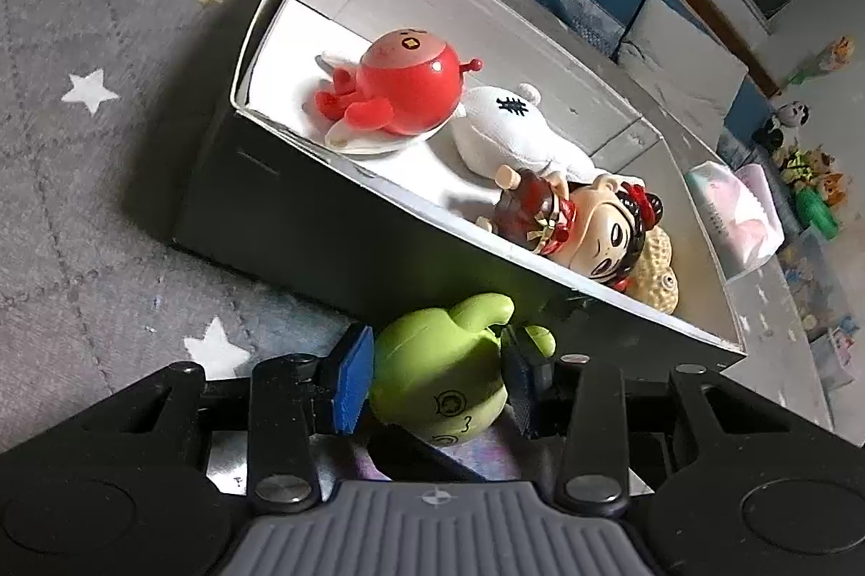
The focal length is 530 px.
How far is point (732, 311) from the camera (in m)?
0.275
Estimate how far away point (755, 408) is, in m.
0.075
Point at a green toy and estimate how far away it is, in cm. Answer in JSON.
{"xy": [436, 381], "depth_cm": 15.1}
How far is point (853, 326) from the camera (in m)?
1.554
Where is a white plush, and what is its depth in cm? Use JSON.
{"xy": [500, 127], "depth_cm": 27.0}
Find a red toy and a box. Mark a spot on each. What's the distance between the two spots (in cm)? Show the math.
Red toy: pixel (405, 88), depth ≈ 22.3 cm
Box: pixel (377, 240), depth ≈ 16.1 cm
Offset across the image ≈ 6.1 cm
Depth offset = 22.3 - 16.1 = 6.2 cm
Distance = √(offset across the image² + depth offset²) = √(6.1² + 6.2²) = 8.7 cm
